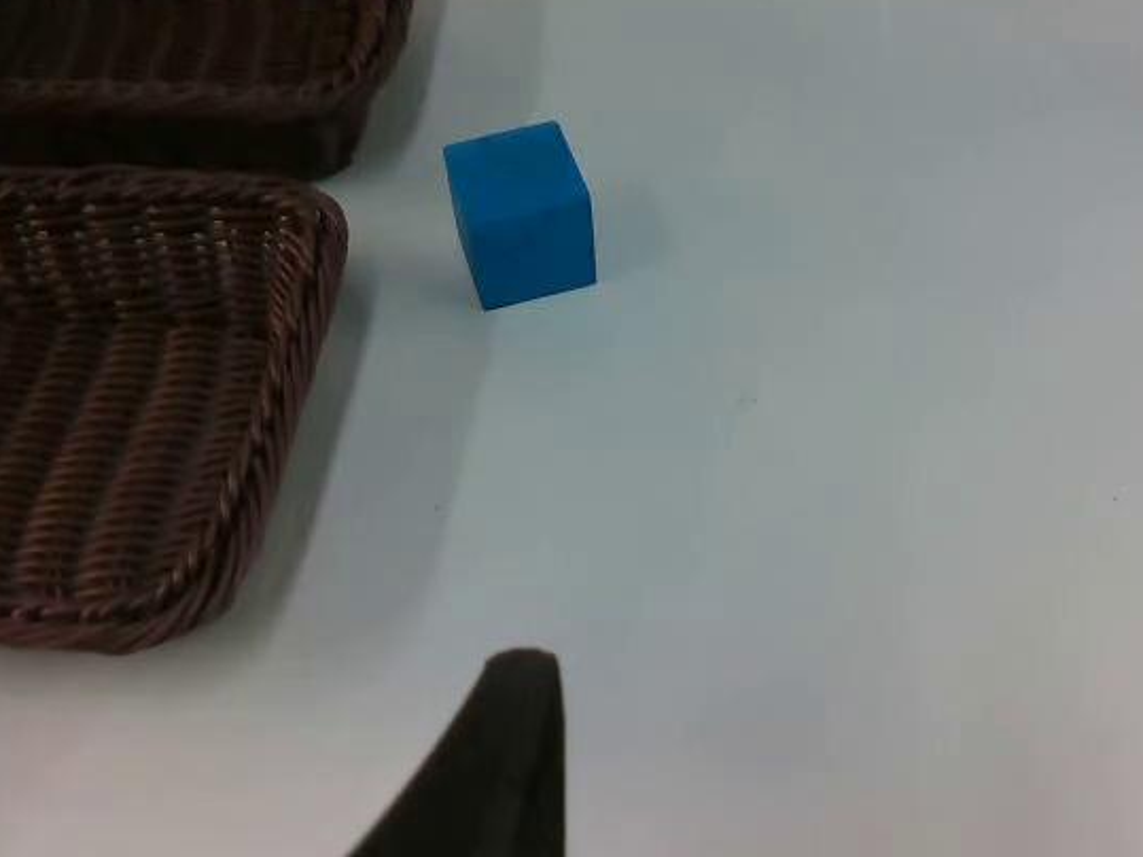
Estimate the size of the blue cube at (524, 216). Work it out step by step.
Real size ~ 6.8 cm
Opposite edges: (503, 132), (544, 296)
Apparent size = sqrt((544 - 503)**2 + (296 - 132)**2) = 169 px
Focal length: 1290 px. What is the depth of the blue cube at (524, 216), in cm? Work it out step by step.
Depth = focal length * real size / apparent size = 1290 * 6.8 / 169 = 51.9 cm
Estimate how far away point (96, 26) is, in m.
0.631
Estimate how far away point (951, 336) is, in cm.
50.6
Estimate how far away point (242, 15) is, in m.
0.631
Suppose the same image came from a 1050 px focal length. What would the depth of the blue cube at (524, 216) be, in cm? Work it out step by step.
Depth = focal length * real size / apparent size = 1050 * 6.8 / 169 = 42.2 cm
